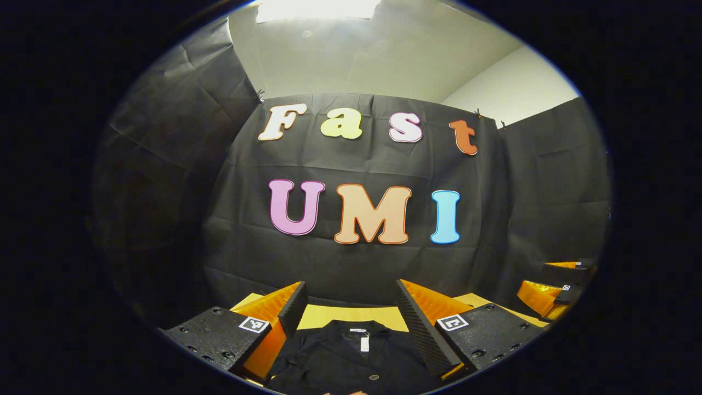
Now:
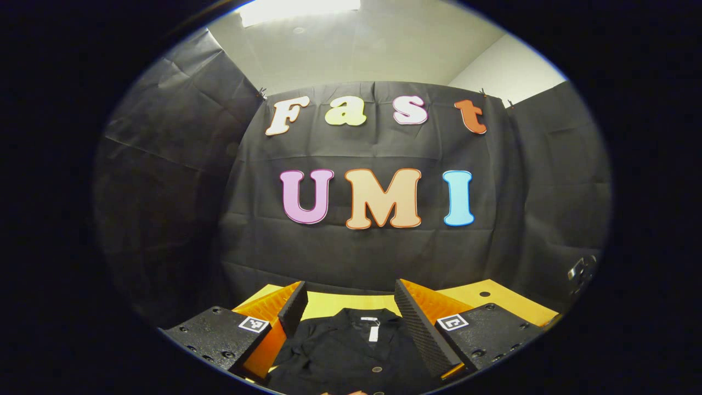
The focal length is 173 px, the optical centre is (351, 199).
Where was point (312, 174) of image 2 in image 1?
[303, 185]
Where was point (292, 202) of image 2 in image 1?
[279, 211]
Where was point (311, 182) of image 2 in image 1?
[301, 193]
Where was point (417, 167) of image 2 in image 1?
[408, 185]
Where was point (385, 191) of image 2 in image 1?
[375, 207]
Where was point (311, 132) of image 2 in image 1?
[305, 141]
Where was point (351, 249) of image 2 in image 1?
[337, 262]
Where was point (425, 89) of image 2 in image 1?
[422, 107]
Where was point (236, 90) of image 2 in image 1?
[235, 89]
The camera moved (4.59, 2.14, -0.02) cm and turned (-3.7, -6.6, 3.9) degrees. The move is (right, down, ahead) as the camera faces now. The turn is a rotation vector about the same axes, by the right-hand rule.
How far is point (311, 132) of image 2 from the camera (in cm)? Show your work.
In image 1: (305, 141)
Lens distortion: too large to triangulate
Estimated depth ≈ 88.9 cm
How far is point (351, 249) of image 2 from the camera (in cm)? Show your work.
In image 1: (337, 262)
Lens distortion: too large to triangulate
Estimated depth ≈ 77.8 cm
